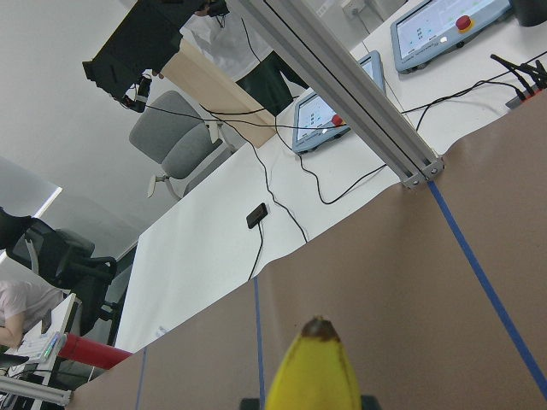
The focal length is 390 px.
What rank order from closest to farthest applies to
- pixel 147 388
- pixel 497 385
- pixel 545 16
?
pixel 497 385
pixel 545 16
pixel 147 388

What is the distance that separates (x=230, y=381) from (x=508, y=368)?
0.474m

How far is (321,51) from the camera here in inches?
18.75

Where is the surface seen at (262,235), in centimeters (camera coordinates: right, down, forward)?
(-3.0, 8.6, 107.2)

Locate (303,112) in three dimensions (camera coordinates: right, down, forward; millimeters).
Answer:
(91, -275, 1189)

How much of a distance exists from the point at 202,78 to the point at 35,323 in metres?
1.671

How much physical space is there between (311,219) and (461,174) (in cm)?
42.3

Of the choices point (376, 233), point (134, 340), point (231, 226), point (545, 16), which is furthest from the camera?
point (134, 340)

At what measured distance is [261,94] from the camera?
1.551 meters

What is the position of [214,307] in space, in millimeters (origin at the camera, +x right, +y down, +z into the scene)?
(-133, 233, 878)

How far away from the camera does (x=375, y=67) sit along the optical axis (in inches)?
40.45

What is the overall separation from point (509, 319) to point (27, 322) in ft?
7.314

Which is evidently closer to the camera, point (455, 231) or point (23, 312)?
point (455, 231)

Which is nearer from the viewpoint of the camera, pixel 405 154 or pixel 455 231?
pixel 455 231

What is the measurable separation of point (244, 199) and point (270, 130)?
24.7 centimetres

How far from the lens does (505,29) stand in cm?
81.6

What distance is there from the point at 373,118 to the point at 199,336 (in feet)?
1.962

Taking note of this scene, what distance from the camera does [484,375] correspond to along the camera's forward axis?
444 mm

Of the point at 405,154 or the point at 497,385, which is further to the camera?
the point at 405,154

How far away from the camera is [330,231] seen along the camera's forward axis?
2.417ft

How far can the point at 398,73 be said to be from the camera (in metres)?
0.996

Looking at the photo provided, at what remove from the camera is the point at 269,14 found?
44.3 centimetres

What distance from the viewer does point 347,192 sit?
3.008ft
